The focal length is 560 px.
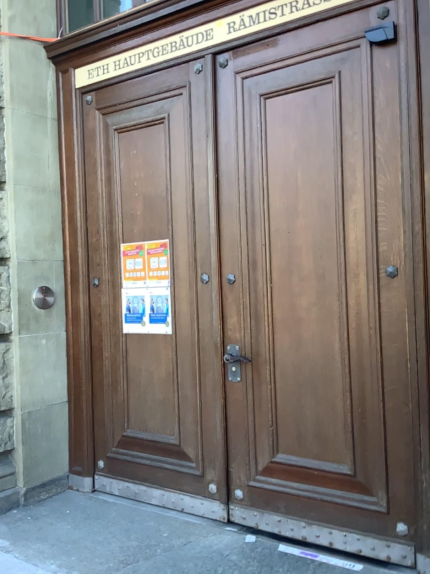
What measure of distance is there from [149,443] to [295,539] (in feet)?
3.64

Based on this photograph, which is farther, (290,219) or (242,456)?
(242,456)

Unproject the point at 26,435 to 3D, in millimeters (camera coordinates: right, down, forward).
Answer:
(-1273, 1001, 3844)

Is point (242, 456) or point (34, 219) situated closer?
point (242, 456)

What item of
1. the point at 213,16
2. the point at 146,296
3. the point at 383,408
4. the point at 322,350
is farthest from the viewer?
the point at 146,296

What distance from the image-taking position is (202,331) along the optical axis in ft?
11.3

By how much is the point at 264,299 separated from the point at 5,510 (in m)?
2.18

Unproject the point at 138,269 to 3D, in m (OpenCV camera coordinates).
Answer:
(-0.50, -0.11, 3.71)

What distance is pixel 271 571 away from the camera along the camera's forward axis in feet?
9.29

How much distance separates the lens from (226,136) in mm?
3297

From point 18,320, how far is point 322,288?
2.05 m

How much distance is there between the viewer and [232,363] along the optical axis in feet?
10.9

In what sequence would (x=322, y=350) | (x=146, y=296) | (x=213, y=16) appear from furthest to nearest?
(x=146, y=296) > (x=213, y=16) > (x=322, y=350)

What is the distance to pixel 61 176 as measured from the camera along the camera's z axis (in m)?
4.06

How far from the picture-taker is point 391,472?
280 cm

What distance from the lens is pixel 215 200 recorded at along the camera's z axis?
336 centimetres

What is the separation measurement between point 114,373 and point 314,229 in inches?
68.7

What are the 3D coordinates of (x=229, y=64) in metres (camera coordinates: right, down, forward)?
(0.08, -1.30, 3.28)

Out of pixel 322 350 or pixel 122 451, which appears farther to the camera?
pixel 122 451

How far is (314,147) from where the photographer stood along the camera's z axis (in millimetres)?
2994

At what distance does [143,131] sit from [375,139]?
1.55 m

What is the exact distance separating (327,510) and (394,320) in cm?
108

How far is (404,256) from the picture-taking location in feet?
8.96
